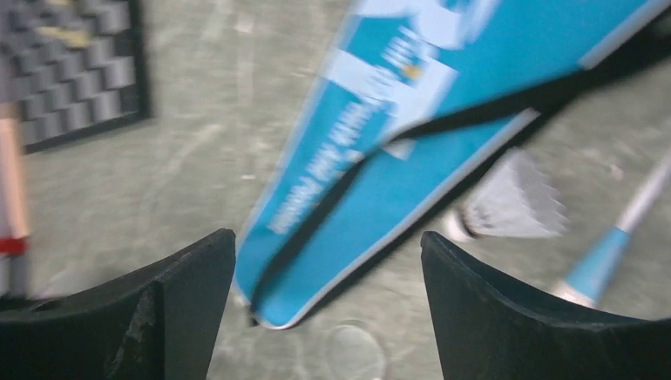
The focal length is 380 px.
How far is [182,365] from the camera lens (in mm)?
101

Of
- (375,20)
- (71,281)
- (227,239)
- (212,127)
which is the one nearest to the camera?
(227,239)

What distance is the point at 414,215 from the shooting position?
318mm

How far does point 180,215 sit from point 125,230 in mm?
119

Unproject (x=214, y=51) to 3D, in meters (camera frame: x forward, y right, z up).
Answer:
(0.431, -0.138, 0.158)

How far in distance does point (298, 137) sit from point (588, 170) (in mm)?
239

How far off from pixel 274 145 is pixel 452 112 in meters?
0.187

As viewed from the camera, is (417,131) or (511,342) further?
(417,131)

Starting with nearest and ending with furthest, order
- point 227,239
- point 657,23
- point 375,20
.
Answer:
point 227,239 < point 657,23 < point 375,20

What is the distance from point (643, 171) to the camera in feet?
0.815

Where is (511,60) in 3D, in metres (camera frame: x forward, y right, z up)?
(0.272, 0.128, 0.094)

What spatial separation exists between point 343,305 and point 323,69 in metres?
0.228

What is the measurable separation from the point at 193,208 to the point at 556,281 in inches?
15.27

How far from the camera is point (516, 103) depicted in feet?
0.875

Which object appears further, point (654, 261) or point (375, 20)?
point (375, 20)

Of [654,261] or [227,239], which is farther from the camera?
[654,261]

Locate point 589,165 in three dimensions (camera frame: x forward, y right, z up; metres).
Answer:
(0.263, 0.179, 0.018)

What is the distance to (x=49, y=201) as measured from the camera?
2.070ft

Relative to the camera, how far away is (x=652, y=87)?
0.244m

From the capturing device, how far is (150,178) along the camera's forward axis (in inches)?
19.59

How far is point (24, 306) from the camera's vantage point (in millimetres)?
359

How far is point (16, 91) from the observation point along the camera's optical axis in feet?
2.047

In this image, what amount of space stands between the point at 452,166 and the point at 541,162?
63 millimetres
